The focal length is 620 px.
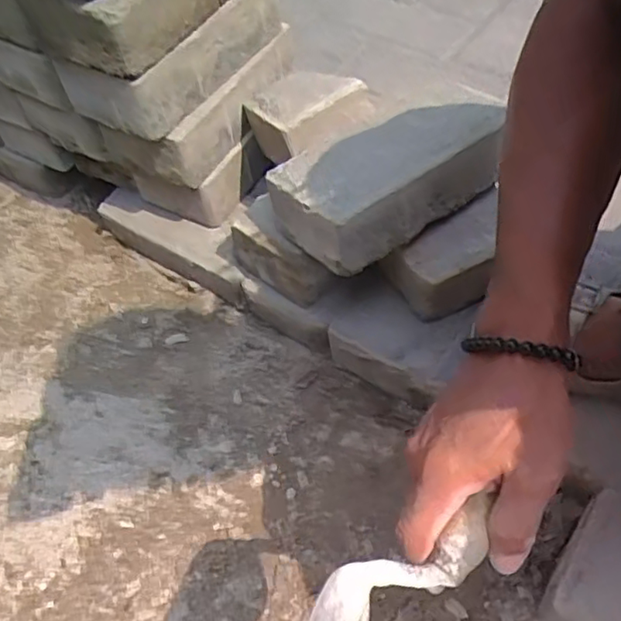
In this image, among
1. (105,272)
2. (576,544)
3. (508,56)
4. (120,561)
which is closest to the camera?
(576,544)

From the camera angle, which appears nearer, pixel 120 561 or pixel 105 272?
pixel 120 561

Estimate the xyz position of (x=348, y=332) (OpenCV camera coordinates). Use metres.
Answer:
(0.035, 0.020, 0.569)

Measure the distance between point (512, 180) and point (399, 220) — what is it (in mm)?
146

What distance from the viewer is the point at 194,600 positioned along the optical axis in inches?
20.21

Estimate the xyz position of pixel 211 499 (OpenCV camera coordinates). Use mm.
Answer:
(-88, 169, 559)

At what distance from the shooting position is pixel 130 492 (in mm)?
570

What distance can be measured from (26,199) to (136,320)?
252mm

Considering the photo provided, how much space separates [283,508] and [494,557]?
0.257 m

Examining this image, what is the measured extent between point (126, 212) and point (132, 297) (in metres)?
0.094

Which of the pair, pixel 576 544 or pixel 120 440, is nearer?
pixel 576 544

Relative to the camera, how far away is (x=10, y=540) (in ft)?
1.808

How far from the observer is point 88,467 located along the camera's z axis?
0.584 metres

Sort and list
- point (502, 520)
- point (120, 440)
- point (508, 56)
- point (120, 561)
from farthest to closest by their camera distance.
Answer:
point (508, 56)
point (120, 440)
point (120, 561)
point (502, 520)

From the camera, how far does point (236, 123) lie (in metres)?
0.621

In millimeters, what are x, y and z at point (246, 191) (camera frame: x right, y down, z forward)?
(-69, -128, 672)

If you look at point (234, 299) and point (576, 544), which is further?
point (234, 299)

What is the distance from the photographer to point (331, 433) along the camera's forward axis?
588 millimetres

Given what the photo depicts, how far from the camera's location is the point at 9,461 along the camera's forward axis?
596 mm

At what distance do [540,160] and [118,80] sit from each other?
0.339 m

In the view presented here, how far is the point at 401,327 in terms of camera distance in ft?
1.847

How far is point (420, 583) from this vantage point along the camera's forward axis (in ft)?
1.065

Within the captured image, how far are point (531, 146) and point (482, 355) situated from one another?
0.121 meters
